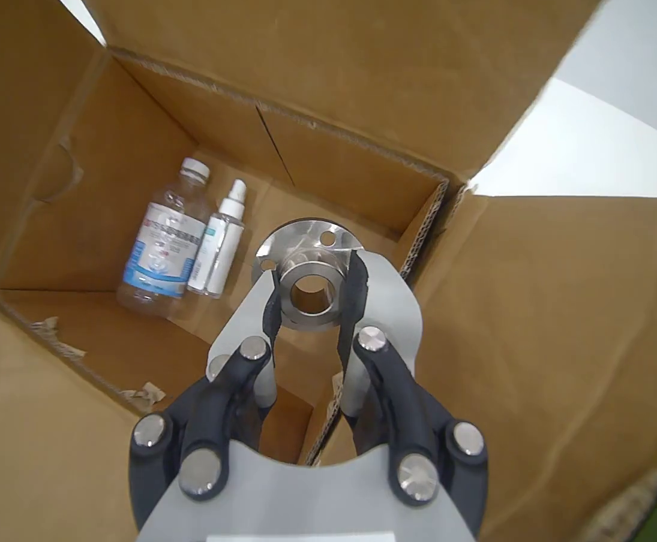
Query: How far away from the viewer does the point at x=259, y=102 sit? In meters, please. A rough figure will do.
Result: about 0.20 m
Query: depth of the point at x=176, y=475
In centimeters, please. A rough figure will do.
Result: about 6 cm
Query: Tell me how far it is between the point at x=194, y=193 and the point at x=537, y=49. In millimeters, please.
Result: about 320 mm
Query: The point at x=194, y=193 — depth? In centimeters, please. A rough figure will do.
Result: about 32 cm
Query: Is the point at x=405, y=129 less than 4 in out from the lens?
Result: no
